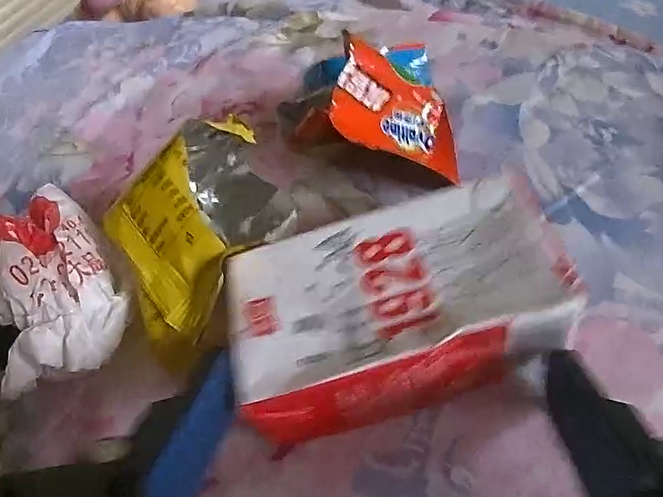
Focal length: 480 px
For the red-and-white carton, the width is 53 mm.
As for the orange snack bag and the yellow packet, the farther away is the orange snack bag.
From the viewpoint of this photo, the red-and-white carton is 115 mm away.
